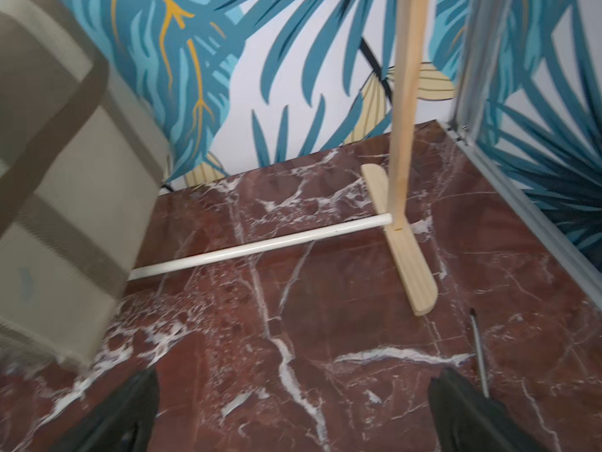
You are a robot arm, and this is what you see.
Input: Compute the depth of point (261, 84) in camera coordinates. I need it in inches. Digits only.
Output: 17.0
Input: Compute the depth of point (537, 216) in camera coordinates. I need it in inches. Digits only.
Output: 15.9
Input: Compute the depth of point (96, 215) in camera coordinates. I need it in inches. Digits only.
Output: 11.2
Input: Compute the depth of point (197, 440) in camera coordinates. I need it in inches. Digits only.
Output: 10.9
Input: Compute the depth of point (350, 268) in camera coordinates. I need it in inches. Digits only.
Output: 14.1
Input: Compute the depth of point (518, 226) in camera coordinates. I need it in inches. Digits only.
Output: 13.8
